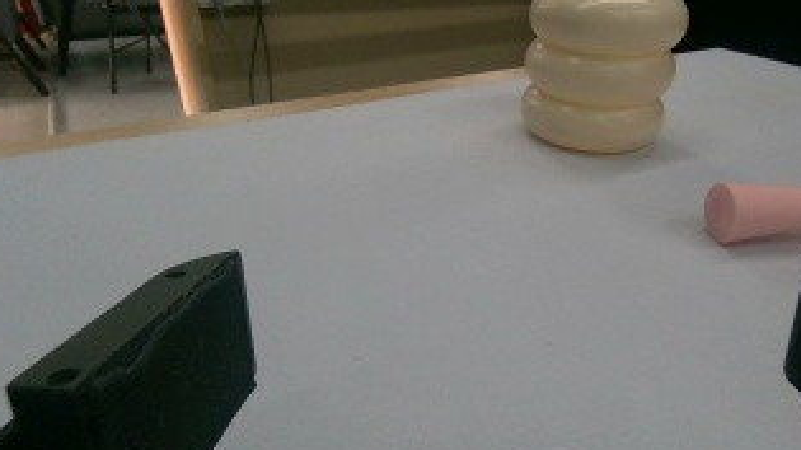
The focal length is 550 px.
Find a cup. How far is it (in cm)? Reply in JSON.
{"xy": [609, 26], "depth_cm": 33.7}
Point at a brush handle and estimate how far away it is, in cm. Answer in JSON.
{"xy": [751, 209], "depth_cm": 27.2}
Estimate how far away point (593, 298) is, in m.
0.246
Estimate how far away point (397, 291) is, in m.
0.246
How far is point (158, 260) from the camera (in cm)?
25.8
